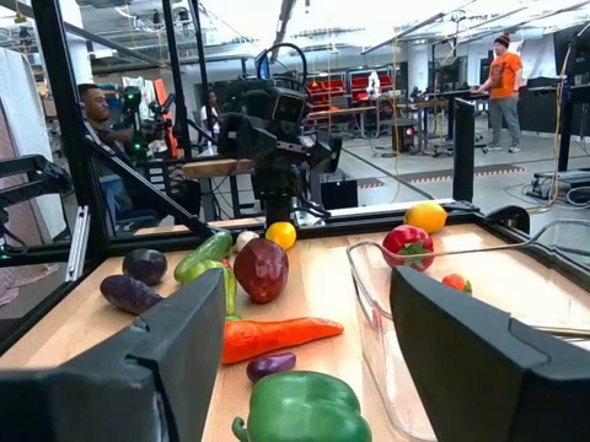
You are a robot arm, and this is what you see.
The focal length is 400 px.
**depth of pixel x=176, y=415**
0.2 feet.

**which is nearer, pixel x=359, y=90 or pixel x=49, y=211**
Pixel x=49, y=211.

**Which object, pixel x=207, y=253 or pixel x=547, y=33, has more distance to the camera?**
Pixel x=547, y=33.

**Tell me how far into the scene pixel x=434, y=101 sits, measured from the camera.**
16.0 feet.

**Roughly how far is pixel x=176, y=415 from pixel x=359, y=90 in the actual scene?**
16.9 feet.

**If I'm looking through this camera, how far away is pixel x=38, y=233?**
10.0 feet.

